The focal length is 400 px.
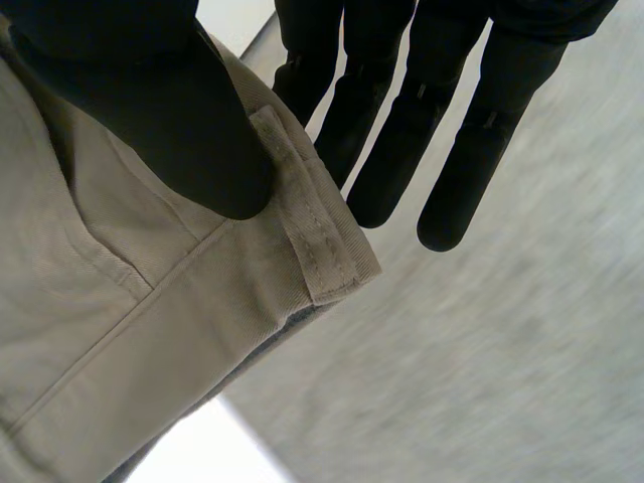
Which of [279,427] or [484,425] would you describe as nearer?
[484,425]

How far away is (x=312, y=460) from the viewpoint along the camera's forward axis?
0.597 m

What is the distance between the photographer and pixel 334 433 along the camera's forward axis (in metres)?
0.596

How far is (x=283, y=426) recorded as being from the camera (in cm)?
62.9

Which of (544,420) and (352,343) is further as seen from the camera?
(352,343)

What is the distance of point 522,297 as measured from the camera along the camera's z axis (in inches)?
21.57

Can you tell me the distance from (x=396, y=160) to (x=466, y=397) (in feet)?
1.668

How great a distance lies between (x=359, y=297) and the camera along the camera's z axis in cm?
63.7

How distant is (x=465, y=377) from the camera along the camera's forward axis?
0.548m

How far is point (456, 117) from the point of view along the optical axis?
664 millimetres

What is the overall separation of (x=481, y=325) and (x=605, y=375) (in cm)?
15.2

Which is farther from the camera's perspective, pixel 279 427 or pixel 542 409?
pixel 279 427

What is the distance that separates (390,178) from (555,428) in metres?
0.520

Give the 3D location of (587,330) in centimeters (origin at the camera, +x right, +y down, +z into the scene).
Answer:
(34.8, 11.9, 50.8)

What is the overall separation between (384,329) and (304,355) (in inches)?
5.54

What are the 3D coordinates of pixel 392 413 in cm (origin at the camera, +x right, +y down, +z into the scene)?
(10.8, 25.3, 57.2)

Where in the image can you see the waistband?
[180, 302]

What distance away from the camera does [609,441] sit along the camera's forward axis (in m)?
0.470
